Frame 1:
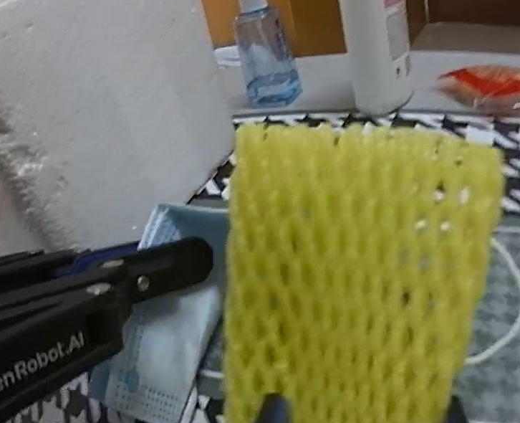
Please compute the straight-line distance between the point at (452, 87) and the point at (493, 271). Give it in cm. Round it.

around 21 centimetres

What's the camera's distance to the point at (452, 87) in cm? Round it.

around 32 centimetres

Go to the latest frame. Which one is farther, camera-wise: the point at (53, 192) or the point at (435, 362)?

the point at (53, 192)

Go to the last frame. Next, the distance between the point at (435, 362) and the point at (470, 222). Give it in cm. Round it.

around 3 centimetres

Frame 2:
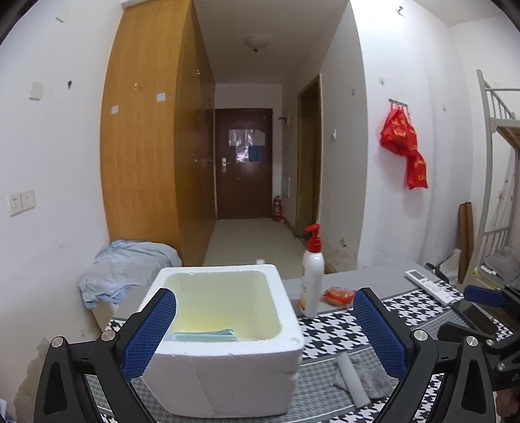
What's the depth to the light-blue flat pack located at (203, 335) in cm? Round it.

around 26 centimetres

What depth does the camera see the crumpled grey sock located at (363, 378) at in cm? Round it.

around 24 centimetres

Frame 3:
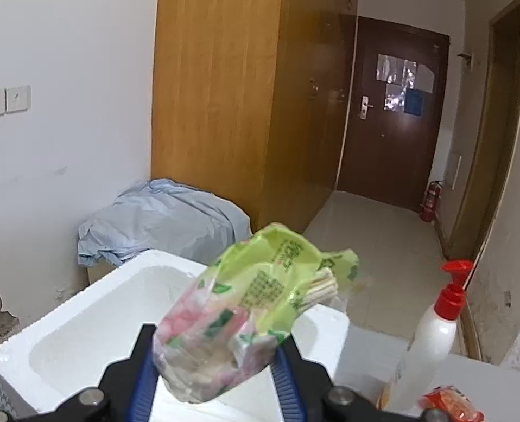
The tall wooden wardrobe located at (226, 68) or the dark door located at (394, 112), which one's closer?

the tall wooden wardrobe

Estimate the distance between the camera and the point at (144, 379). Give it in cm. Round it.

around 8 centimetres

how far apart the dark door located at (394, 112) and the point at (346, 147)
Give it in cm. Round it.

around 69 centimetres

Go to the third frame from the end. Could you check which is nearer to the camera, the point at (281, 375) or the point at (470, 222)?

the point at (470, 222)

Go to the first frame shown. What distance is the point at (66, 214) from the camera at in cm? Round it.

around 20 centimetres

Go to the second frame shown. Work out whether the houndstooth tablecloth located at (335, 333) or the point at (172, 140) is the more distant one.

the point at (172, 140)

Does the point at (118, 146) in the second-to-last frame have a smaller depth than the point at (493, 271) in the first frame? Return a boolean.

false

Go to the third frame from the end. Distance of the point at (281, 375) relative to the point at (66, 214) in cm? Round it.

around 14 centimetres

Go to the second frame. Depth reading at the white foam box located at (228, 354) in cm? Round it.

around 15 centimetres

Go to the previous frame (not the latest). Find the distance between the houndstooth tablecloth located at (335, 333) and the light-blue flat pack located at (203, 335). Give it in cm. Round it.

around 26 centimetres

